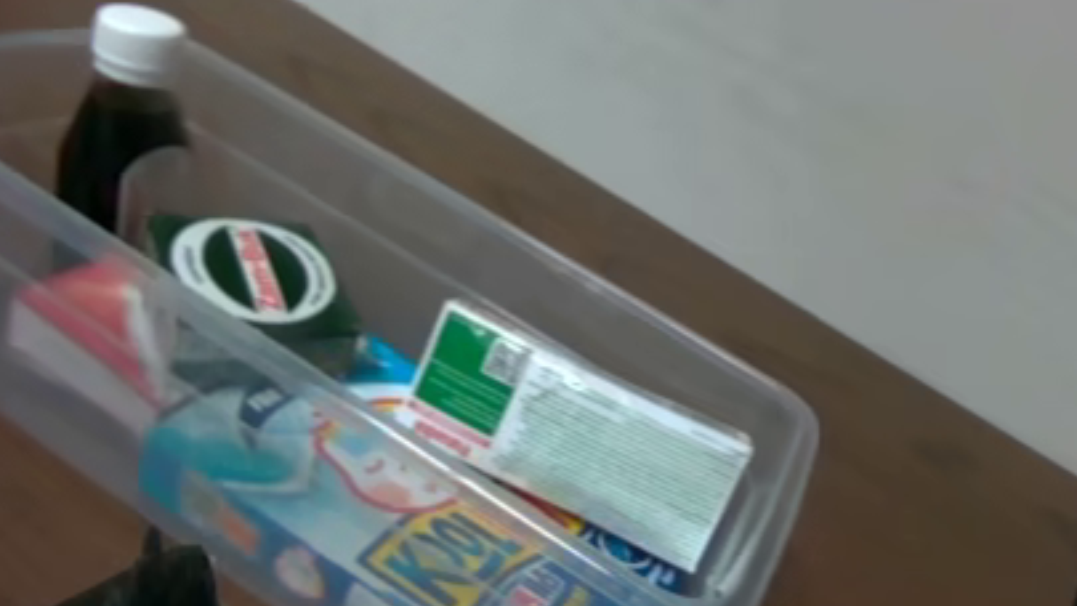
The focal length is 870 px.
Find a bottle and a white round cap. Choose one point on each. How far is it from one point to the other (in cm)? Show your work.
Bottle: pixel (126, 126), depth ≈ 32.0 cm
White round cap: pixel (136, 33), depth ≈ 30.5 cm
Gap in the image plane ≈ 3.3 cm
Depth gap = 32.0 − 30.5 = 1.5 cm
Straight-line distance = √(gap in the image plane² + depth gap²) = √(3.3² + 1.5²) = 3.6 cm
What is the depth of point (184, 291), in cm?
23.6
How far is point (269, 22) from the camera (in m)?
0.677
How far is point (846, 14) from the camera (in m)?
0.561
